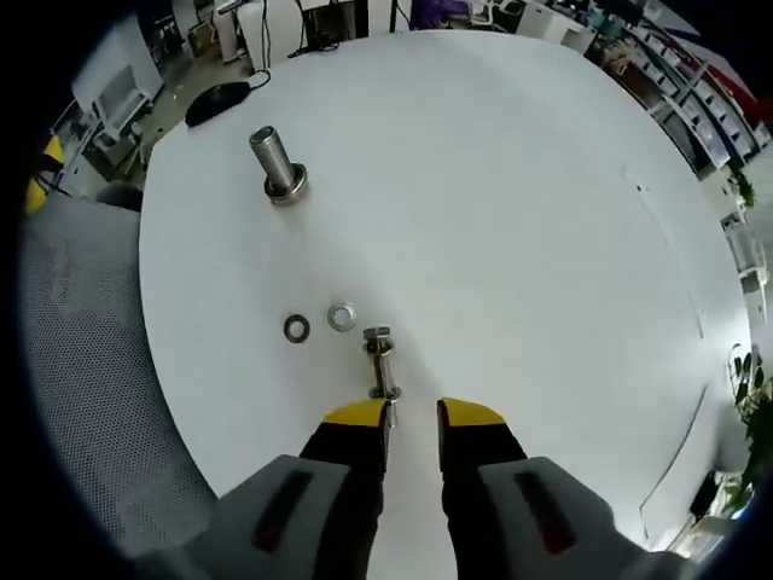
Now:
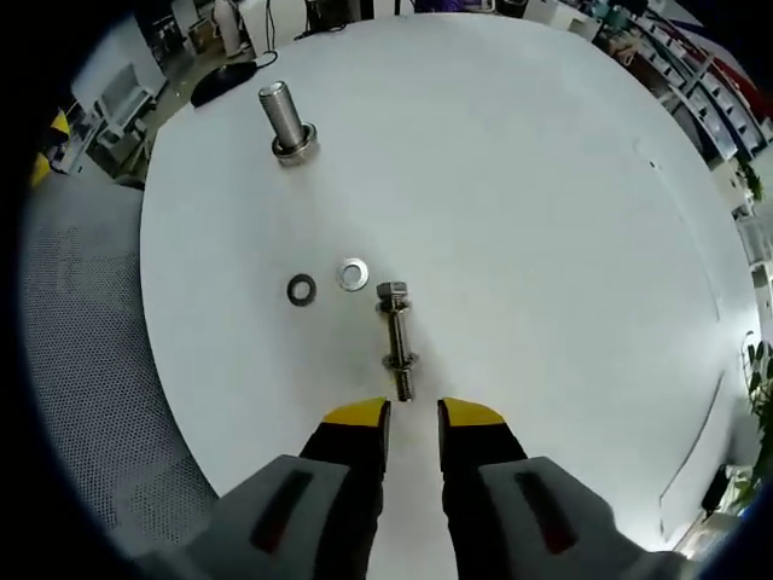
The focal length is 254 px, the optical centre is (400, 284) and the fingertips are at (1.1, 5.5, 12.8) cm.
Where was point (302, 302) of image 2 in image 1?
[297, 340]
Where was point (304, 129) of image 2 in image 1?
[295, 170]
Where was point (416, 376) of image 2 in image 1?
[400, 406]
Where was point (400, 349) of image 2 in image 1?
[384, 384]
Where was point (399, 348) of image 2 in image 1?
[383, 383]
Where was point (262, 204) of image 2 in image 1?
[257, 242]
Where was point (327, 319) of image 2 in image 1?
[320, 355]
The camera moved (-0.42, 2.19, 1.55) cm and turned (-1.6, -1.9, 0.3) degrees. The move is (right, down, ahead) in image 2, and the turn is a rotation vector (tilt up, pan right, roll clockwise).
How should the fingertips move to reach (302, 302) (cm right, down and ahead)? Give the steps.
In image 1: (297, 340)
Lens distortion: too large to triangulate
Depth by eye ~ 14.7 cm
Right of the camera ~ -6.0 cm
Down from the camera ~ 1.1 cm
Offset = (right, down, depth) - fingertips = (-6.0, 1.1, 14.7) - (1.1, 5.5, 12.8) = (-7.1, -4.4, 1.9) cm
Would the fingertips close on that exact spot? no
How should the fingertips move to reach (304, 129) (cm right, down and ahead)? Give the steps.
In image 1: (295, 170)
Lens distortion: too large to triangulate
Depth by eye ~ 15.1 cm
Right of the camera ~ -7.0 cm
Down from the camera ~ -11.4 cm
Offset = (right, down, depth) - fingertips = (-7.0, -11.4, 15.1) - (1.1, 5.5, 12.8) = (-8.1, -16.9, 2.3) cm
Would the fingertips close on that exact spot? no
